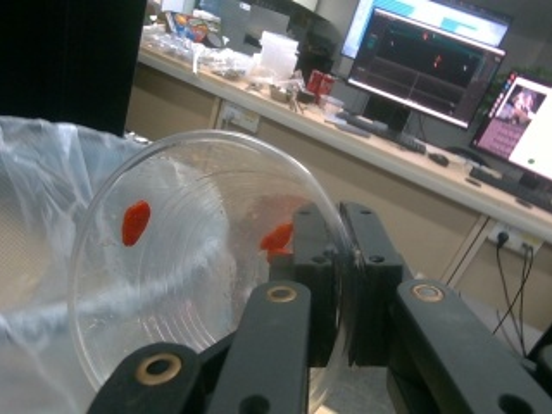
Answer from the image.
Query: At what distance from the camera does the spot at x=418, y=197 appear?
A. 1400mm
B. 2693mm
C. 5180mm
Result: A.
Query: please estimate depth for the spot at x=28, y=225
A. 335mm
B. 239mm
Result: A.
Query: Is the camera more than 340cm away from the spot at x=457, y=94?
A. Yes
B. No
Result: B.
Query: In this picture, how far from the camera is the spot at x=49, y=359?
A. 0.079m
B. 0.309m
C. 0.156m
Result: C.
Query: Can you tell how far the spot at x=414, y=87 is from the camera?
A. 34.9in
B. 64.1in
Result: B.
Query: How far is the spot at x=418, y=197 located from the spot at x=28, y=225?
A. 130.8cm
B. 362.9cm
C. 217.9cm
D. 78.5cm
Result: A.
